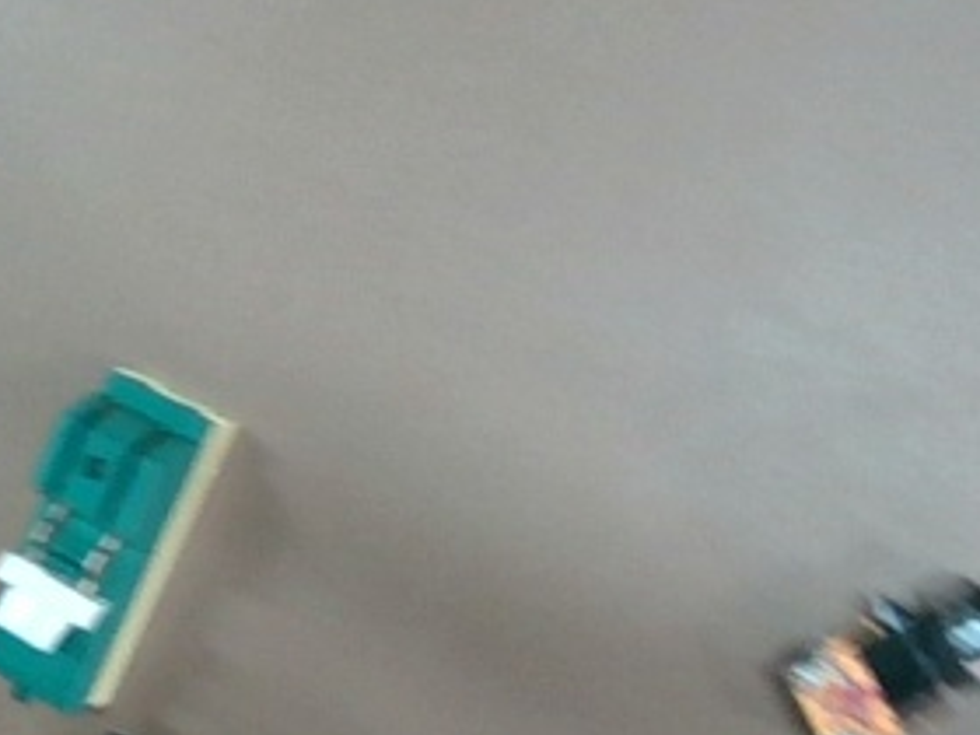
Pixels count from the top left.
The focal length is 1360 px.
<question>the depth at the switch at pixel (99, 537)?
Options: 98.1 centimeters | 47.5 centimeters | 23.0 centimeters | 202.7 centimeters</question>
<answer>47.5 centimeters</answer>
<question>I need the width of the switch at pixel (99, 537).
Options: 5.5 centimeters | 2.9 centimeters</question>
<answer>5.5 centimeters</answer>
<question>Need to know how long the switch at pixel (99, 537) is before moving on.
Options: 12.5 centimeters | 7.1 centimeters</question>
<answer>12.5 centimeters</answer>
